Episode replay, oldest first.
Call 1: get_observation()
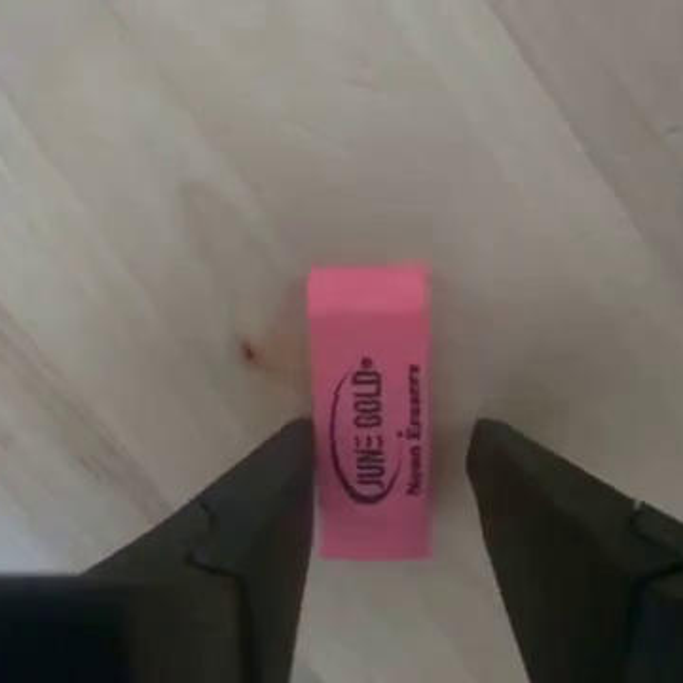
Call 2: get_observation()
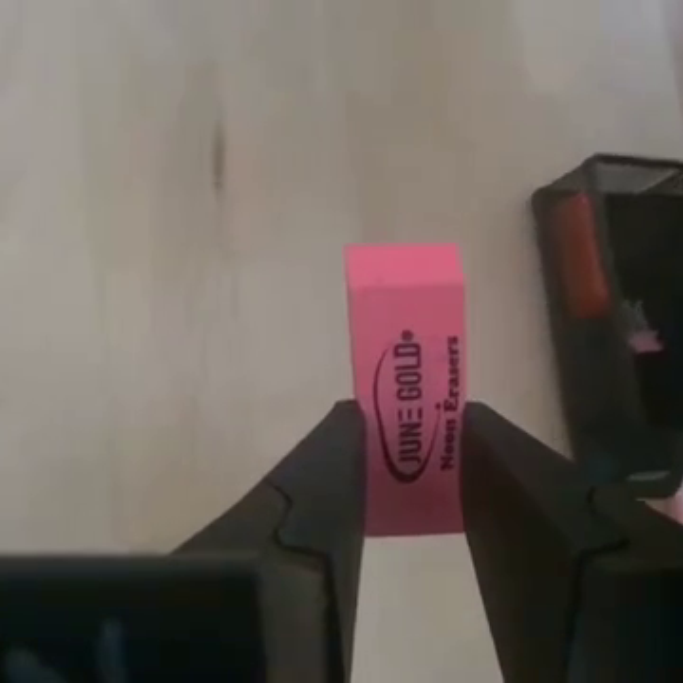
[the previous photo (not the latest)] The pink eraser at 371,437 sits 9.0 centimetres from the camera.
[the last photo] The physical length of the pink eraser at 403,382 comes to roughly 5.0 centimetres.
